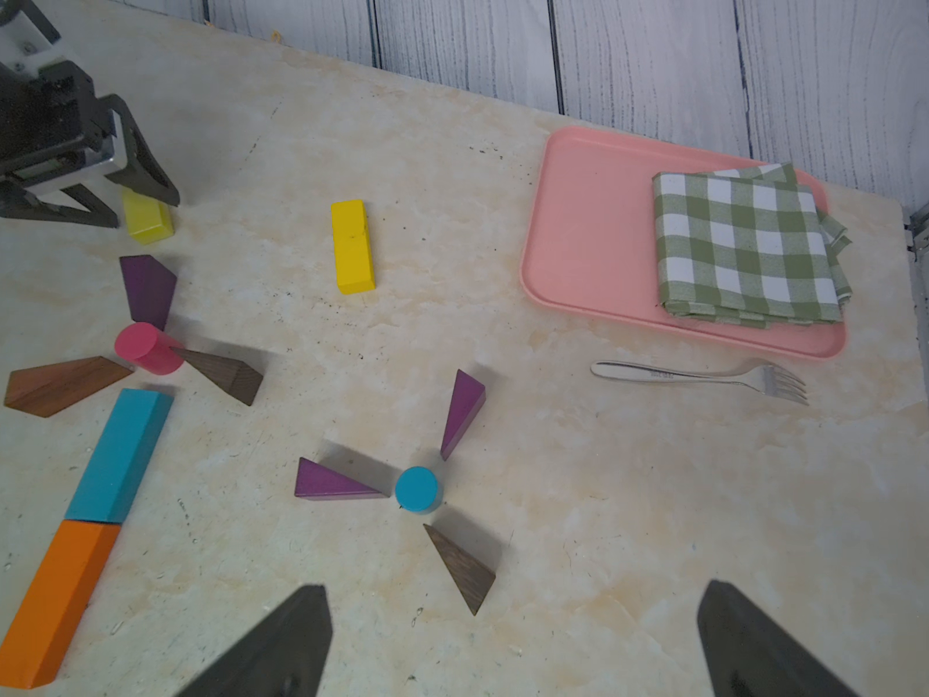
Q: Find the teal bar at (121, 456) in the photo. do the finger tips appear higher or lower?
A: Lower
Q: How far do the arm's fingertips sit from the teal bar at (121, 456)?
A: Roughly 13.6 in
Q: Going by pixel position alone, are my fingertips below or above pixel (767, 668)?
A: Above
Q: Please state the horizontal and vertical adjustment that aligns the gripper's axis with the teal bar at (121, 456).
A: Left 11.4 in, down 3.5 in
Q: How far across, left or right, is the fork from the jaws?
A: Right 8.5 in
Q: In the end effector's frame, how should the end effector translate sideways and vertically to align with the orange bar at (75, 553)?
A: Left 11.7 in, down 5.1 in
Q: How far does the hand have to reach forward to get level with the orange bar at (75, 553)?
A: Roughly 4.6 in
